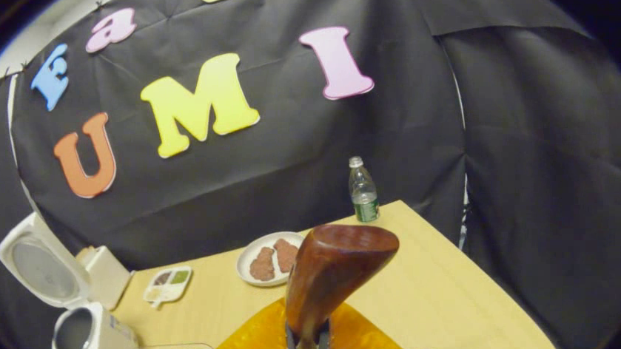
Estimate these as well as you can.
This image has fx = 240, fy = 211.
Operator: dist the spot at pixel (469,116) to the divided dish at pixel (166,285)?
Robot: 119.6 centimetres.
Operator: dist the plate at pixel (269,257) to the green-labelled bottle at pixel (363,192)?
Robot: 29.7 centimetres.
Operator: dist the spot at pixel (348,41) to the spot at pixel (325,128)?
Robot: 36.1 centimetres.
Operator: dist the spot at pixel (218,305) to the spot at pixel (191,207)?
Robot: 38.2 centimetres.
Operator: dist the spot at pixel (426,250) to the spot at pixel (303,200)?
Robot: 41.8 centimetres.
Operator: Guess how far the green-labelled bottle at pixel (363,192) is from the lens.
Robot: 50.7 centimetres.
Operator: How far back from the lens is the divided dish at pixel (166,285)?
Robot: 51.2 centimetres.
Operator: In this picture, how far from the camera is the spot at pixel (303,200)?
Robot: 74.6 centimetres.
